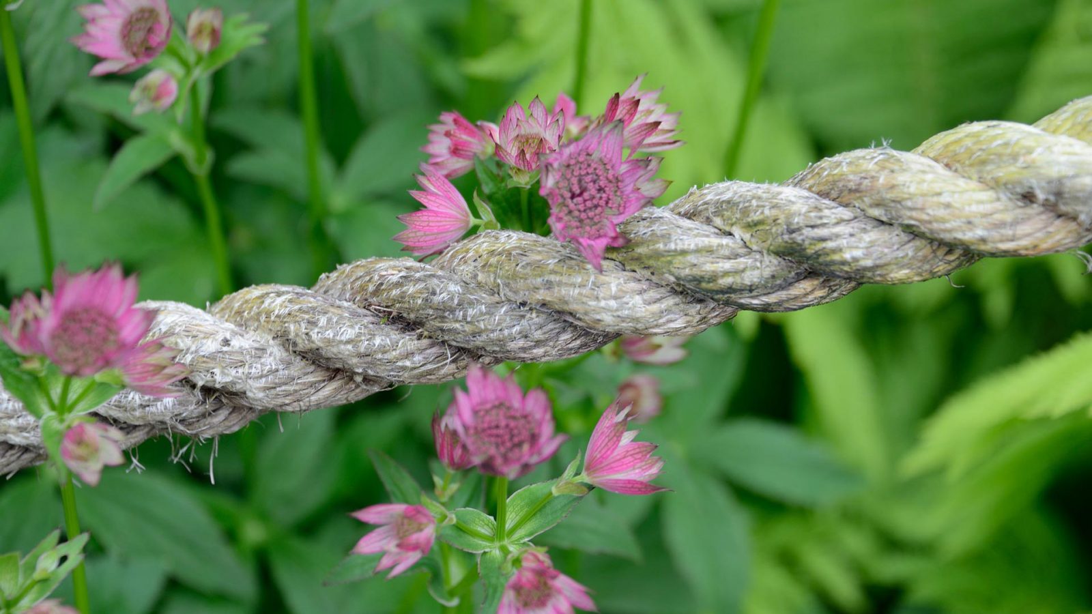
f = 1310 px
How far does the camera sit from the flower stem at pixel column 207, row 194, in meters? 0.371 m from the camera.
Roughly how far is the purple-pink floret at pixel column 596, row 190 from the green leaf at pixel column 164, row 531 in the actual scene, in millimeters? My estimate is 203 mm.
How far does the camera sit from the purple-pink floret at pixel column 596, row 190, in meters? Close to 0.258 m.
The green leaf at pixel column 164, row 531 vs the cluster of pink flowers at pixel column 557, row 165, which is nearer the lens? Pretty sure it's the cluster of pink flowers.
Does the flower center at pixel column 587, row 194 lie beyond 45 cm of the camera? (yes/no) No
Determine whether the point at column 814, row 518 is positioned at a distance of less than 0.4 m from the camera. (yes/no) No
